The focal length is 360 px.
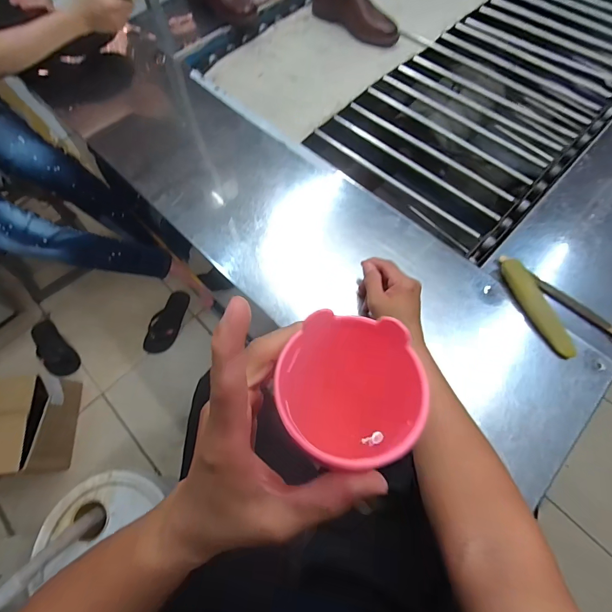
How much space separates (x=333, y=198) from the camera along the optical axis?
25.98 inches

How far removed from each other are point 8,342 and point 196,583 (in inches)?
50.43

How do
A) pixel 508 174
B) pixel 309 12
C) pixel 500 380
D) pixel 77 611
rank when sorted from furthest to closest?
pixel 309 12 > pixel 508 174 > pixel 500 380 > pixel 77 611

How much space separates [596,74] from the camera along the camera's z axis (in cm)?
82.4

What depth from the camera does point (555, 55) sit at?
87.3 centimetres

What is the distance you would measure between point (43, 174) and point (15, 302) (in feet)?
2.384

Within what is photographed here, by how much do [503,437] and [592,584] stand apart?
3.334 feet

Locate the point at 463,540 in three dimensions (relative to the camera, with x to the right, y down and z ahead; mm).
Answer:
(139, 207, 350)

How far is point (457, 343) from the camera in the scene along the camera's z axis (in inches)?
22.14

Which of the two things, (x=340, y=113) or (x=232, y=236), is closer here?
(x=232, y=236)

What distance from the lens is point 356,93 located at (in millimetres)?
811

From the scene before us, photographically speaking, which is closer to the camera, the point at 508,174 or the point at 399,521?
the point at 399,521

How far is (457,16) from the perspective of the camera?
91.2cm

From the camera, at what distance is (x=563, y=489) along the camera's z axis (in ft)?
3.888

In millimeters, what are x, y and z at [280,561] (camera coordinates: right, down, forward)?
(-30, 286, 436)

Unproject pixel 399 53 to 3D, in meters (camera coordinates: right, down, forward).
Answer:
(0.232, -0.632, 0.860)

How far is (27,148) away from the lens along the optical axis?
766mm

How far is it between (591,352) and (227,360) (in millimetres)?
573

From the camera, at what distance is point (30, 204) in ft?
3.746

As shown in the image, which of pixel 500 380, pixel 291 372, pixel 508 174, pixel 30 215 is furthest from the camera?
pixel 30 215

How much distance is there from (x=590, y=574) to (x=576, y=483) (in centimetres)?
22.9

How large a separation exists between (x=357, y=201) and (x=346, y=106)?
1.000 ft

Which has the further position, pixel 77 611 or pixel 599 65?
pixel 599 65
